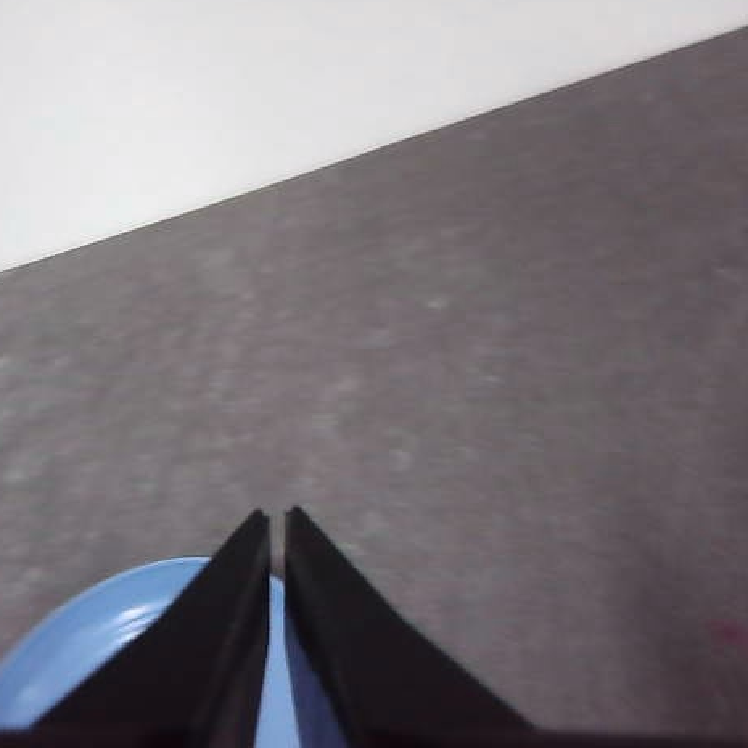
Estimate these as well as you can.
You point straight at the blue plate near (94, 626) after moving 9.3 cm left and 19.2 cm down.
